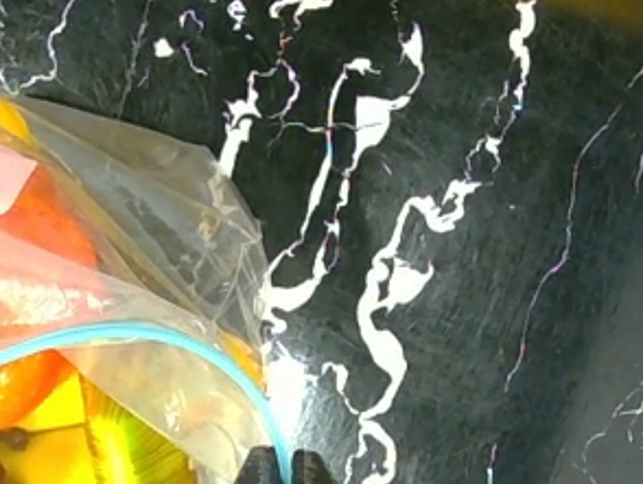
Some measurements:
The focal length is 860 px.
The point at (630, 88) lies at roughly 32.4 cm from the camera.
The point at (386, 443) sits 33.8 cm from the camera.
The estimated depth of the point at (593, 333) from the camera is 33.4 cm.
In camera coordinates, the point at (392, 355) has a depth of 33.4 cm.
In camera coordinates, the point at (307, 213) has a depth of 32.7 cm.
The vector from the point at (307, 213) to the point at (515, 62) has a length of 9.3 cm.
